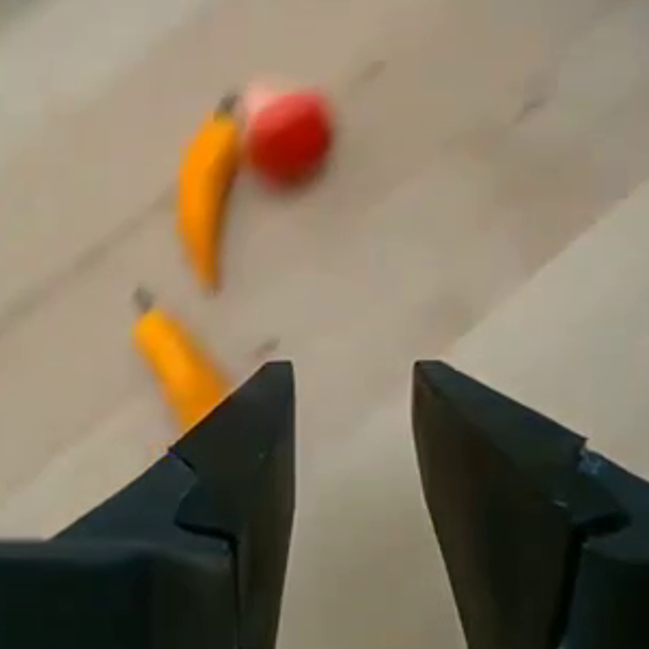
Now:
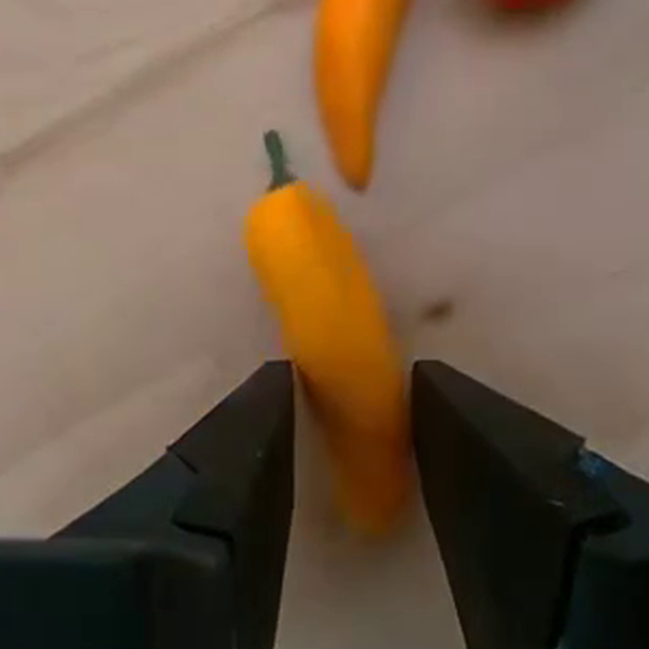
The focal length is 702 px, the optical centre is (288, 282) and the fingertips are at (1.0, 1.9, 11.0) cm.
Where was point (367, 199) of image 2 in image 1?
[217, 299]
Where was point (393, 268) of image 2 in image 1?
[235, 333]
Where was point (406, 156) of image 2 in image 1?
[239, 272]
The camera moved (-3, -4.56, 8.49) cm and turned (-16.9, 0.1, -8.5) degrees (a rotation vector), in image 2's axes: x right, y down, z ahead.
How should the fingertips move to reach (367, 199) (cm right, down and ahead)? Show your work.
In image 1: (217, 299)
Lens distortion: small
With the camera's turn undone = (217, 299) rotated by (16.9, -0.1, 8.5) degrees = (227, 76)
Parallax in x = 227 − 367 = -140 px
Pixels from centre = 227 − 288 = -61 px
Depth = (focal length × move right − pixels from centre × move ahead) ÷ parallax = (702 × (-3) − (-61) × 8.49) ÷ (-140) = (-2106 − (-517.89)) ÷ (-140) = -1588.11 ÷ (-140) = 11.3 cm
Right of the camera = (x − centre x) × depth ÷ focal length = (367 − 288) × 11.3 ÷ 702 = 1.3 cm
Down from the camera = (y − centre y) × depth ÷ focal length = (199 − 282) × 11.3 ÷ 702 = -1.3 cm
Offset = (right, down, depth) − fingertips = (1.3, -1.3, 11.3) − (1.0, 1.9, 11.0) = (0.3, -3.2, 0.3) cm
Between the fingers? no
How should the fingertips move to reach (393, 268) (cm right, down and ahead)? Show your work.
In image 1: (235, 333)
Lens distortion: small
With the camera's turn undone = (235, 333) rotated by (16.9, -0.1, 8.5) degrees = (241, 115)
Parallax in y = 115 − 268 = -153 px
Pixels from centre = 115 − 282 = -167 px
Depth = (focal length × move down − pixels from centre × move ahead) ÷ parallax = (702 × (-4.56) − (-167) × 8.49) ÷ (-153) = (-3201.12 − (-1417.83)) ÷ (-153) = -1783.29 ÷ (-153) = 11.7 cm
Right of the camera = (x − centre x) × depth ÷ focal length = (393 − 288) × 11.7 ÷ 702 = 1.8 cm
Down from the camera = (y − centre y) × depth ÷ focal length = (268 − 282) × 11.7 ÷ 702 = -0.2 cm
Offset = (right, down, depth) − fingertips = (1.8, -0.2, 11.7) − (1.0, 1.9, 11.0) = (0.8, -2.1, 0.7) cm
Between the fingers? maybe
